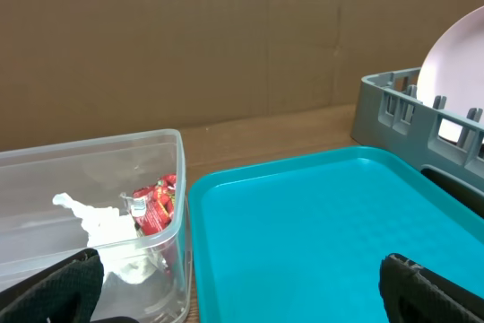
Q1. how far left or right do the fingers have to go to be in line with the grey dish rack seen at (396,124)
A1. right by 0.220 metres

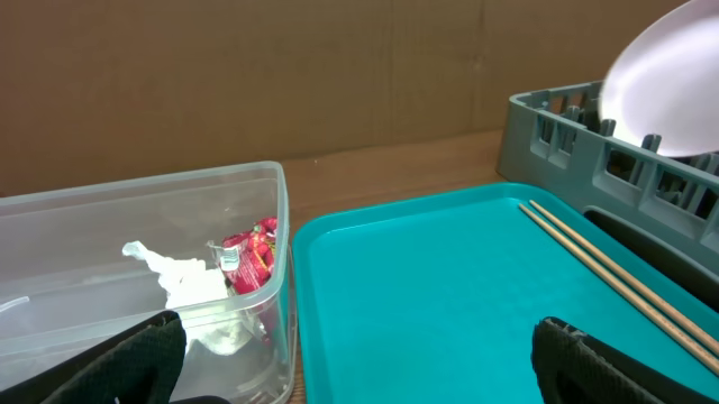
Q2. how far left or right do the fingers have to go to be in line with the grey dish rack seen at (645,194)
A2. right by 0.251 metres

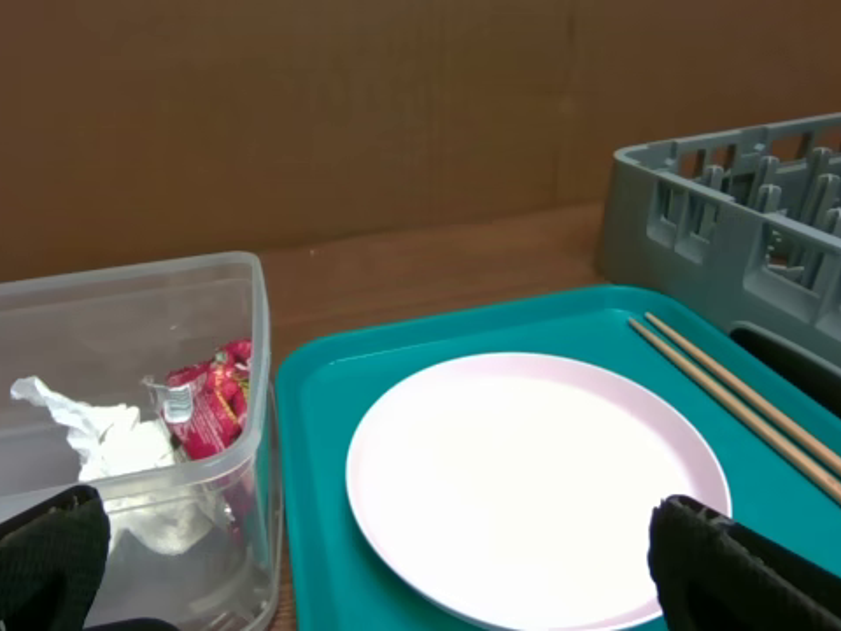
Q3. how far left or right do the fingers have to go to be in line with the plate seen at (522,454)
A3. right by 0.078 metres

